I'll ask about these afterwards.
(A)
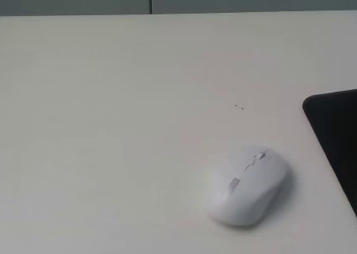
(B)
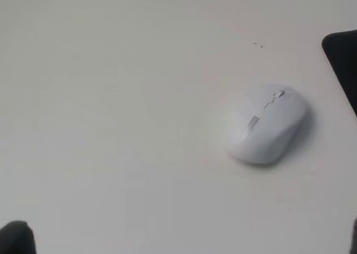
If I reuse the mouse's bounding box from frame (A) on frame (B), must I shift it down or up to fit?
up

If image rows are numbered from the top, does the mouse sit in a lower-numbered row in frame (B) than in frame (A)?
yes

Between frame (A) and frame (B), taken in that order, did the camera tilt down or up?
down

